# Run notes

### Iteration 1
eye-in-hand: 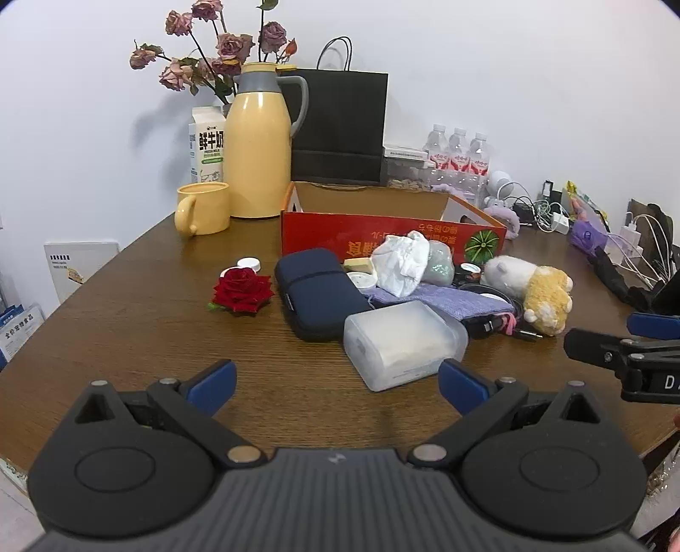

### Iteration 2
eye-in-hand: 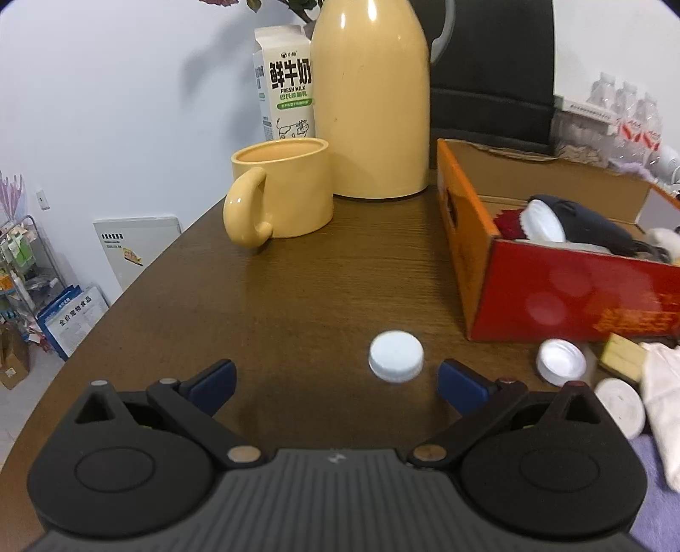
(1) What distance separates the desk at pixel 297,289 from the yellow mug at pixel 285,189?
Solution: 0.091 metres.
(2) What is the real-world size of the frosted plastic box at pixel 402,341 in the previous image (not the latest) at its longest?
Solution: 0.095 metres.
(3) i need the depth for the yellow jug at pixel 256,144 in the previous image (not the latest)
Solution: 0.525 metres.
